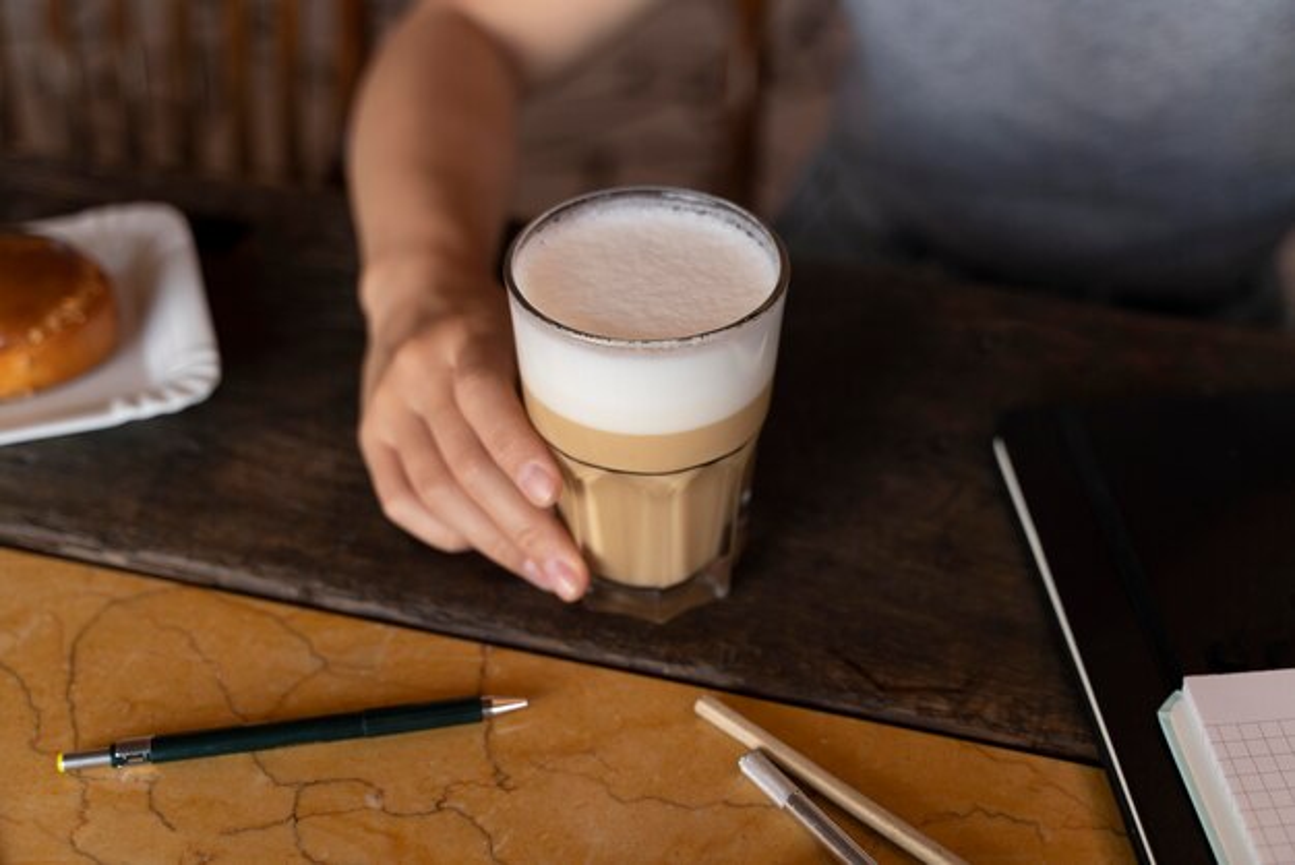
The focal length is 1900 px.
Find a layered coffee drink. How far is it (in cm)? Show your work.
Position in the image: (650, 379)
Opposite edges: (638, 189), (658, 619)
Apparent span = √((658 - 638)² + (619 - 189)²) = 430 px
True span ≈ 12.7 cm
Distance = focal length · true span / apparent span = 1900 · 12.7 / 430 = 56.1 cm
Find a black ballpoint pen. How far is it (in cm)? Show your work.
Position in the image: (290, 731)
Opposite edges: (58, 764), (526, 702)
Apparent span = √((526 - 58)² + (764 - 702)²) = 472 px
True span ≈ 13.8 cm
Distance = focal length · true span / apparent span = 1900 · 13.8 / 472 = 55.6 cm
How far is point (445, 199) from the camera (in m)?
0.714
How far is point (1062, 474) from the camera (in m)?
0.631
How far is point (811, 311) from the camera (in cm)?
71.7
